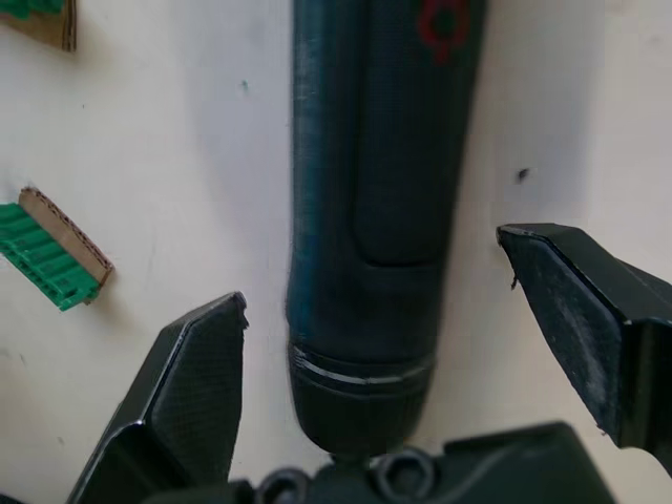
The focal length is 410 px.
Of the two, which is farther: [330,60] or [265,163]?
[265,163]

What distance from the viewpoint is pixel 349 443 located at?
0.10 metres

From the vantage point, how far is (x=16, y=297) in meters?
0.17

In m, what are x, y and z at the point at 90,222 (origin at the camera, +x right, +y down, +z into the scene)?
(-0.085, -0.009, 0.141)

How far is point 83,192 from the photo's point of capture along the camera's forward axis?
138 millimetres

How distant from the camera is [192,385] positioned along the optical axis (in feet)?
0.25

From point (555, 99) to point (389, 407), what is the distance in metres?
0.08

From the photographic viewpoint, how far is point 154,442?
2.52 inches

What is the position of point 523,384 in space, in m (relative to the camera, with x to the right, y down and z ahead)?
(0.049, 0.036, 0.106)

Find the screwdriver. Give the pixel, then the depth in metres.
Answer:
(378, 188), 0.083 metres

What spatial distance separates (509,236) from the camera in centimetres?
9.7

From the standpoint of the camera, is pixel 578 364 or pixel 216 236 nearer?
pixel 578 364

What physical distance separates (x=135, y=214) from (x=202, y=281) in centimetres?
3.1

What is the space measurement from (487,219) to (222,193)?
74 mm

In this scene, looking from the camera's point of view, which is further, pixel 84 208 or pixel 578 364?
pixel 84 208

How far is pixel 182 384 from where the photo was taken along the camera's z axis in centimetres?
7.3

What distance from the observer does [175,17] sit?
106mm

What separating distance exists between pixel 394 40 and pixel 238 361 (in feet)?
0.26
